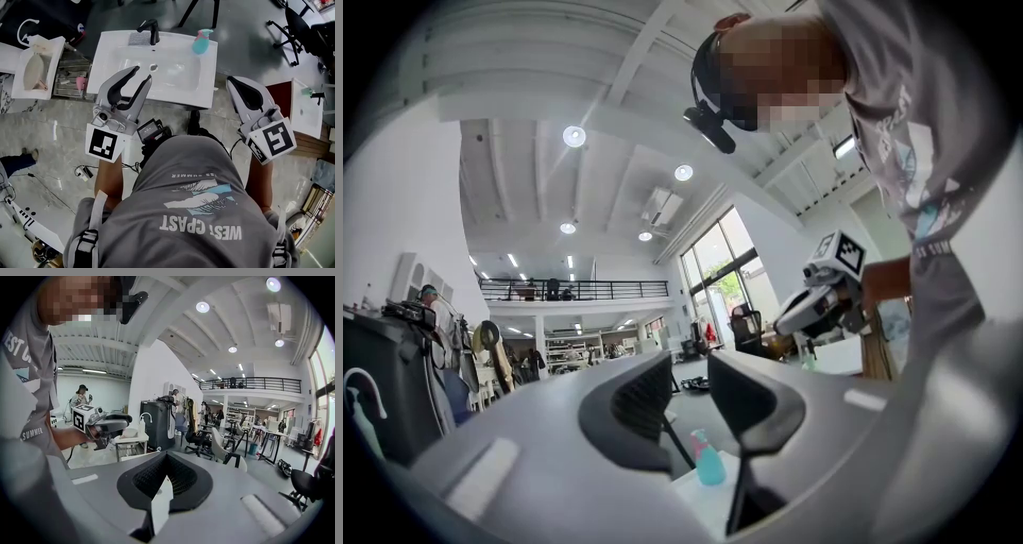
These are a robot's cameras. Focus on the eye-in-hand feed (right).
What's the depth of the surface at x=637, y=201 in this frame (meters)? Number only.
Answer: 5.694
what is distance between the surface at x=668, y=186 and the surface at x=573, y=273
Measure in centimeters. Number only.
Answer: 702.5
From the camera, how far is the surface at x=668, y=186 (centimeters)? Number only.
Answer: 527.2
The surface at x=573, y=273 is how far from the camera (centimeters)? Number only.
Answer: 794.9
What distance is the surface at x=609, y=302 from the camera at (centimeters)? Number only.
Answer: 569.9
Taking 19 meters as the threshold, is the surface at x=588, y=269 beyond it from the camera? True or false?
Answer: False
